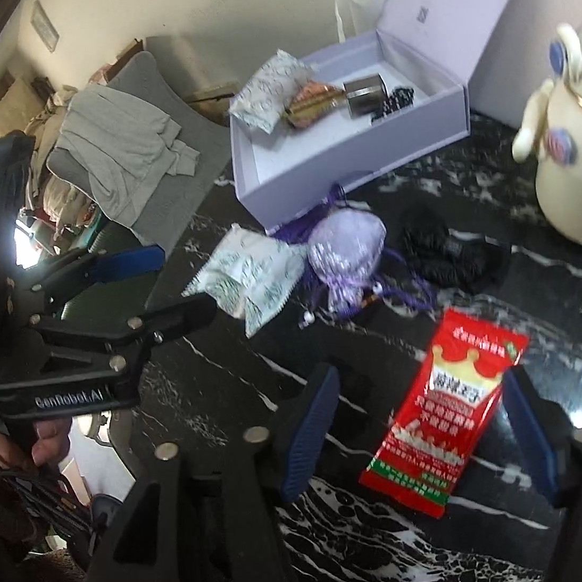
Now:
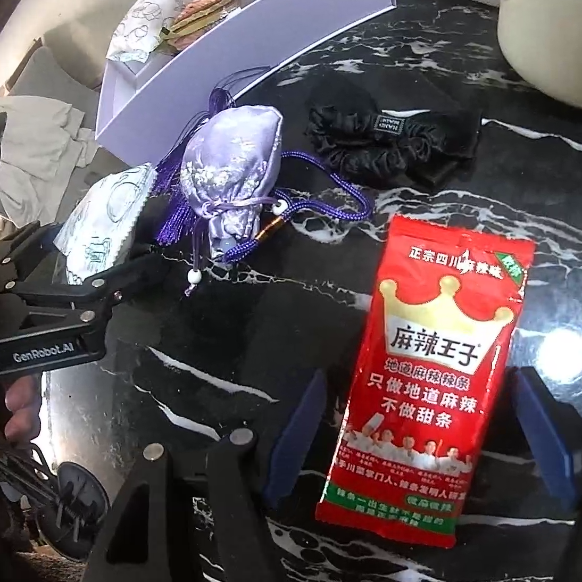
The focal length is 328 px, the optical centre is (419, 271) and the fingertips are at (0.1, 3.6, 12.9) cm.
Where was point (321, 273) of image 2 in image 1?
[396, 333]
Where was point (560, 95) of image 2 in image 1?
[569, 235]
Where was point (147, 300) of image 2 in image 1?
[272, 326]
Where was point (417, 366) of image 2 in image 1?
[445, 397]
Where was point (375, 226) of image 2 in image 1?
[435, 311]
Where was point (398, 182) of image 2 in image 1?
[452, 286]
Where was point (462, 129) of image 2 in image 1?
[497, 257]
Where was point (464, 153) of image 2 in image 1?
[495, 274]
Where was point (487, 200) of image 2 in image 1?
[505, 305]
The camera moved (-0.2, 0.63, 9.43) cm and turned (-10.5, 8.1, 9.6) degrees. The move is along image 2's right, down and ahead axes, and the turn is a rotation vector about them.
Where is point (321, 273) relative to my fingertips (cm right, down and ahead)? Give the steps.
Match in image 1: (396, 333)
Lens distortion: too large to triangulate
Depth ~ 13.8 cm
Right of the camera ~ -4.3 cm
Down from the camera ~ 0.1 cm
Offset = (right, down, depth) - fingertips = (-4.3, 0.1, 13.8) - (0.1, 3.6, 12.9) = (-4.4, -3.5, 0.9) cm
Is that point where the fingertips would close? no
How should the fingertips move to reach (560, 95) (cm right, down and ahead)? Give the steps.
Match in image 1: (569, 235)
Lens distortion: too large to triangulate
Depth ~ 15.0 cm
Right of the camera ~ 7.8 cm
Down from the camera ~ -9.7 cm
Offset = (right, down, depth) - fingertips = (7.8, -9.7, 15.0) - (0.1, 3.6, 12.9) = (7.7, -13.3, 2.1) cm
Is that point where the fingertips would close? no
